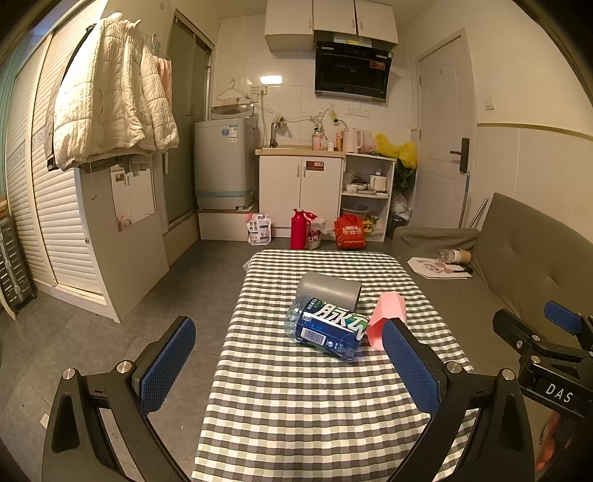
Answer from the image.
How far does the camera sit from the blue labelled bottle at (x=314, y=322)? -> Around 0.295 m
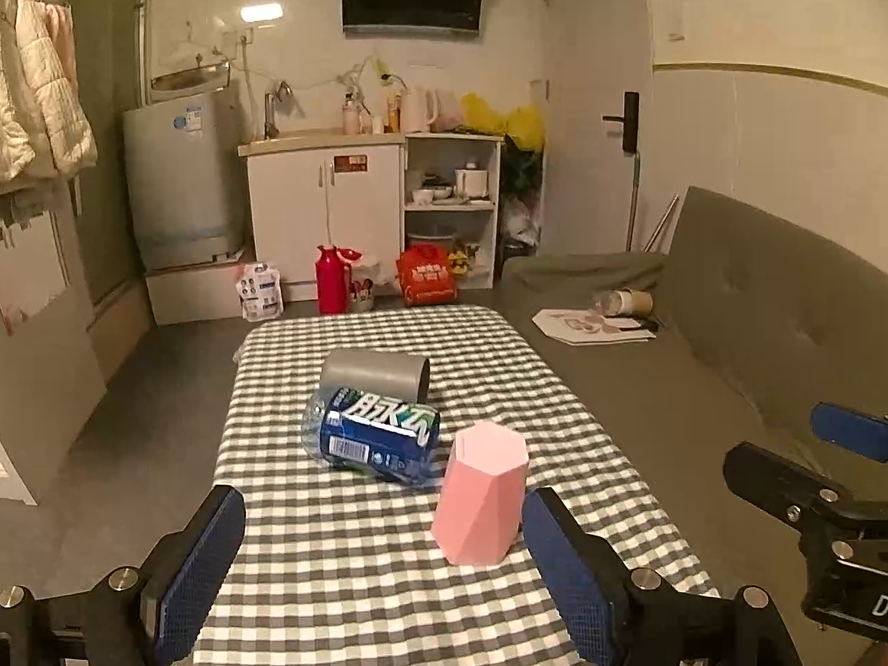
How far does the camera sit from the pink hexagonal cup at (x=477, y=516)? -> Around 0.266 m
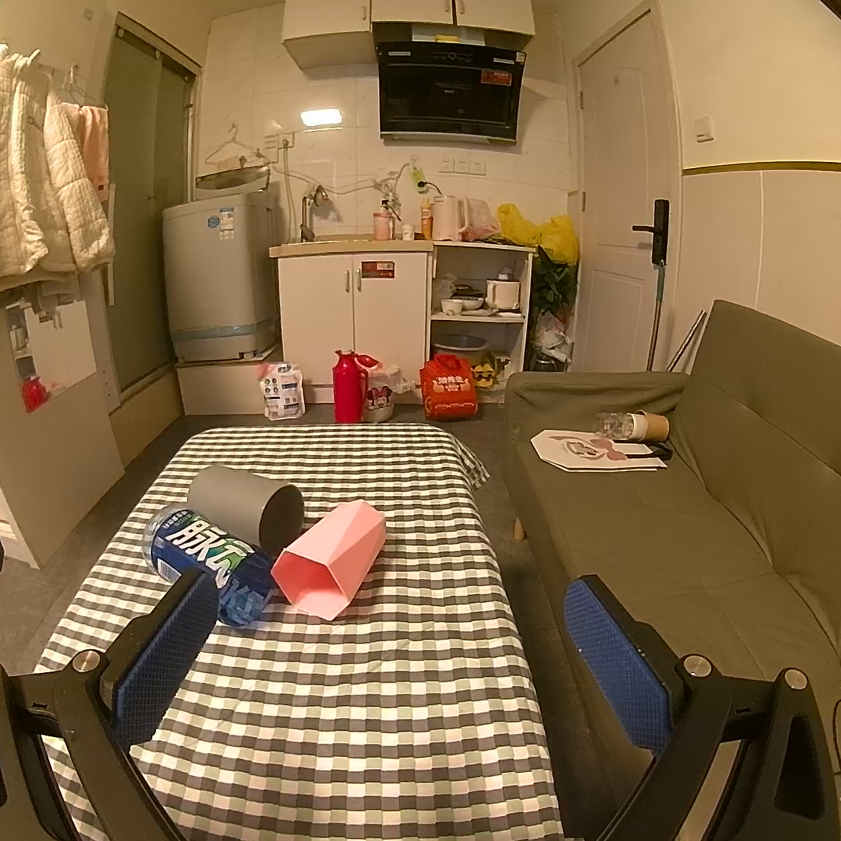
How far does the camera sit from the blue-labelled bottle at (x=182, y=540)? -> Around 0.289 m
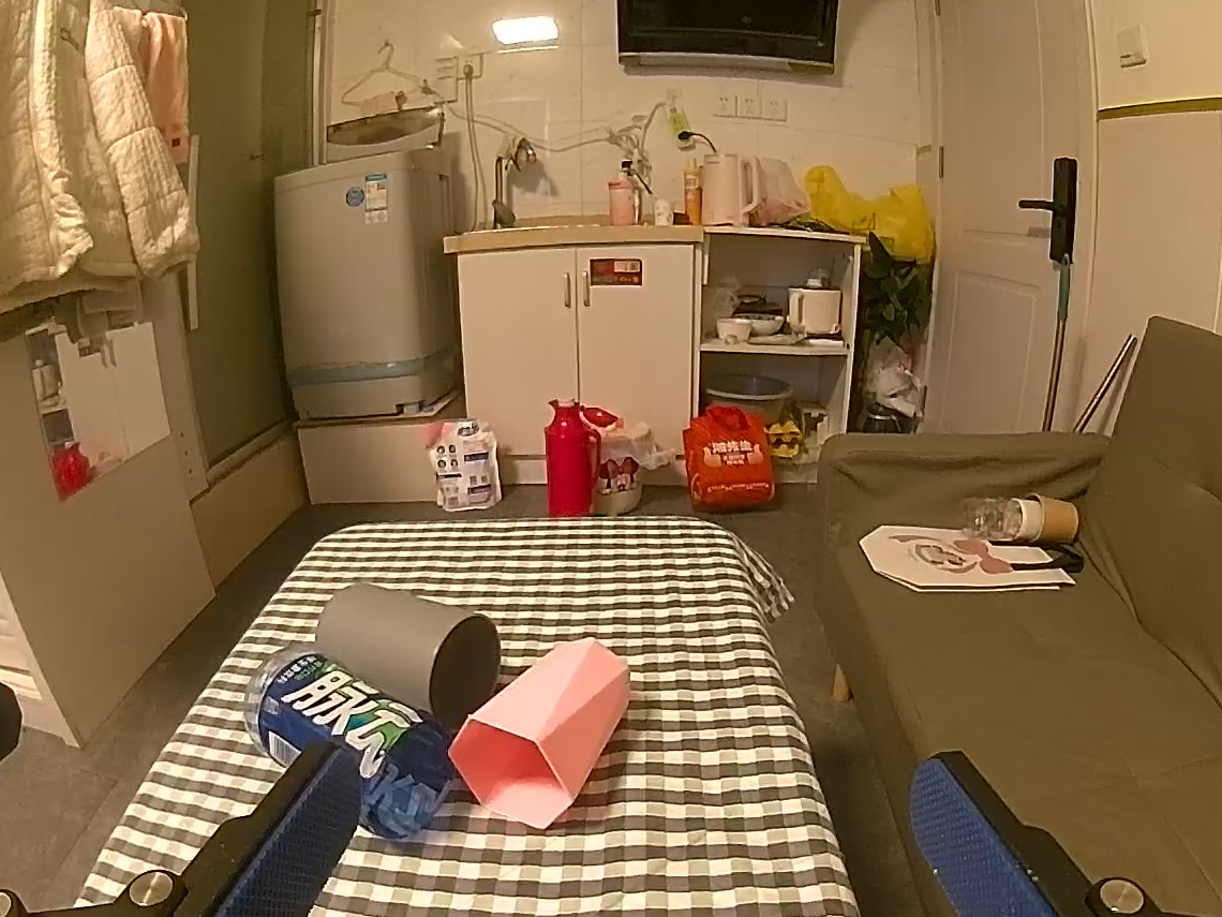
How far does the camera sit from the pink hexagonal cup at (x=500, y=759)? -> Around 0.327 m
